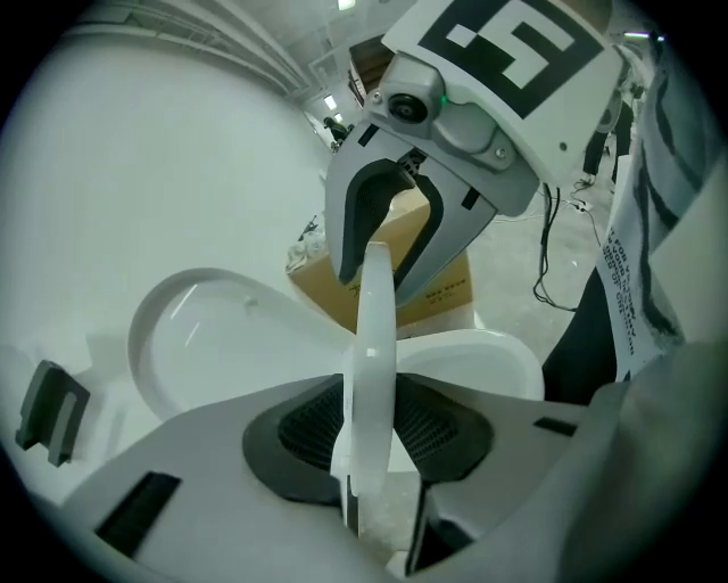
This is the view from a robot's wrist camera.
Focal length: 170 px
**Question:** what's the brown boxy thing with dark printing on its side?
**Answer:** it's a cardboard box.

**Question:** Farther one, the spot at <373, 320> or the point at <477, 368>?
**Answer:** The point at <477, 368>.

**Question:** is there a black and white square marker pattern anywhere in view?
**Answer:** yes, there is

**Question:** Does the spot at <477, 359> lie beyond 30 centimeters of the camera? Return a boolean.
**Answer:** true

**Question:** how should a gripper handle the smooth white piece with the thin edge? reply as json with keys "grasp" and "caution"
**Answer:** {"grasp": "pinch the thin edge between the two jaws", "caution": "keep a steady grip since the glossy surface could slip"}

